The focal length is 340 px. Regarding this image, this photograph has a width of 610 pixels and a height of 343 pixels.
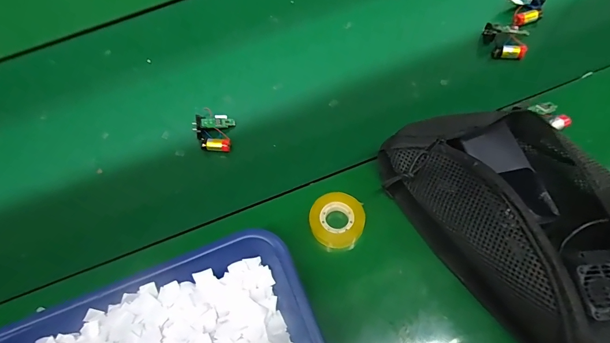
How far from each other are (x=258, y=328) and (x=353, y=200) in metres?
0.163

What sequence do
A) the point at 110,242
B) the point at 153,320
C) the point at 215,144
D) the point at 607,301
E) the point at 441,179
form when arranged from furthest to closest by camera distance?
the point at 110,242, the point at 215,144, the point at 441,179, the point at 153,320, the point at 607,301

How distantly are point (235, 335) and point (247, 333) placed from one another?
0.012 m

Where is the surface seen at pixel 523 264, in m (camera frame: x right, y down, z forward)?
(0.182, 0.079, 0.300)

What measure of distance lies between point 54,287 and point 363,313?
1.150ft

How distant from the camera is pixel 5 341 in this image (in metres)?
0.315

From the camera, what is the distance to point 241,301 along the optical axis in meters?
0.338

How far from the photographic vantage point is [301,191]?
0.411 metres

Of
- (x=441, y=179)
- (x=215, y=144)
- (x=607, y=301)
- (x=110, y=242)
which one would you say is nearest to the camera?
(x=607, y=301)

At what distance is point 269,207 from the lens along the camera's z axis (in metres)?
0.405

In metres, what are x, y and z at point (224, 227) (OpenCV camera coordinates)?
(-0.095, 0.065, 0.395)

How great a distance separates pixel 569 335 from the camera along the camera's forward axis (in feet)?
0.888

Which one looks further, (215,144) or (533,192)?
(215,144)

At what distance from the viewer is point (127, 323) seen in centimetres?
31.8

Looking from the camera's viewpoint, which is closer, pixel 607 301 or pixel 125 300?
pixel 607 301

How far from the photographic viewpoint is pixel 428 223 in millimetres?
367

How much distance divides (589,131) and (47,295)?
662 millimetres

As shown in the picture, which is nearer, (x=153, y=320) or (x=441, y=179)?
(x=153, y=320)

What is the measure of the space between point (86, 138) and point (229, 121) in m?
0.772

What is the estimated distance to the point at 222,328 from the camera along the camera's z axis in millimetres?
319

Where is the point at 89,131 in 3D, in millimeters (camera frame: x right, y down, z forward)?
(-617, -113, 944)

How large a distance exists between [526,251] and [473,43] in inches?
13.76

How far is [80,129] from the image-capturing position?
90.8 centimetres
